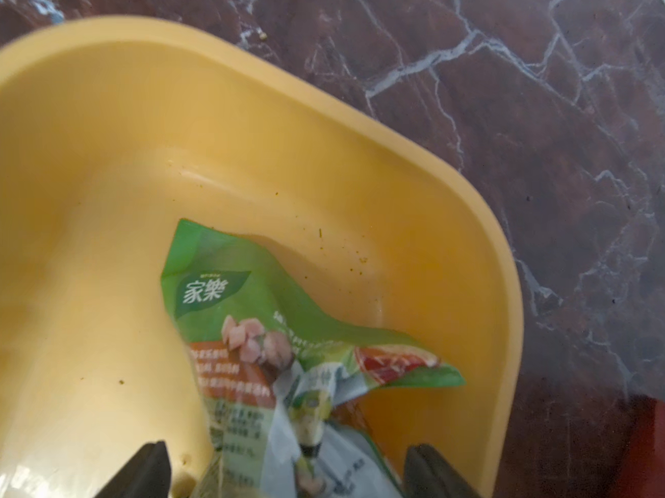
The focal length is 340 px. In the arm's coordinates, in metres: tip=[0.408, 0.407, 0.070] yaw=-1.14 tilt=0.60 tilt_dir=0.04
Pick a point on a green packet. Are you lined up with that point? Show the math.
Green packet: at (297, 495)
Going straight down, the gripper lands at: (287, 457)
Gap right in the image ~ 0.002 m
Gap up in the image ~ -0.006 m
Image right, in the arm's axes = (cos(yaw), sin(yaw)) = (cos(-1.14), sin(-1.14)) = (0.418, -0.909)
Image up, in the arm's axes = (-sin(yaw), cos(yaw)) = (0.909, 0.418)
Move = gap right * image right + gap up * image up = 0.002 * (0.418, -0.909) + (-0.006) * (0.909, 0.418) = (-0.005, -0.004) m
Target = tip + move = (0.408, 0.407) + (-0.005, -0.004) = (0.403, 0.403) m
Distance to move = sqrt((-0.005)**2 + (-0.004)**2) = 0.006 m
Lined up (within 0.02 m)? 0.006 < 0.02, so yes
